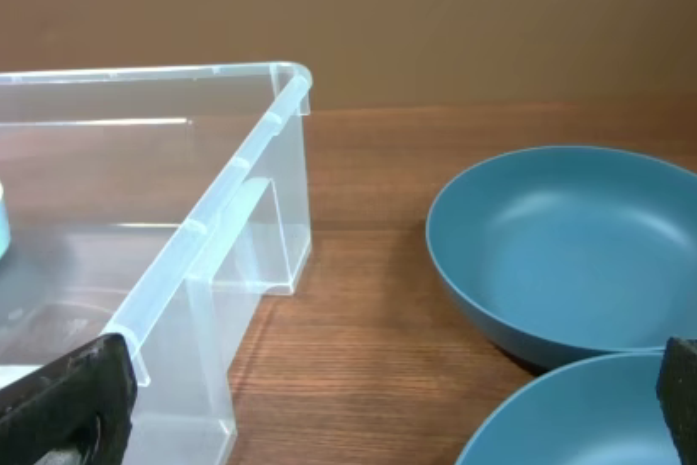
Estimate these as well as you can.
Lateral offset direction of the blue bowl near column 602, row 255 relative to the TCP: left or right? right
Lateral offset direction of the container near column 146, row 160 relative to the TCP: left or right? left
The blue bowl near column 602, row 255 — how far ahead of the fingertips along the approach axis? 250 mm
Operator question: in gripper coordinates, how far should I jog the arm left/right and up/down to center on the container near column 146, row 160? 202 mm left and 101 mm down
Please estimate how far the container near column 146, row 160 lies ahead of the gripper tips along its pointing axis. 305 mm
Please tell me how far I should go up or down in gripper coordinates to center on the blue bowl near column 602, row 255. 147 mm down
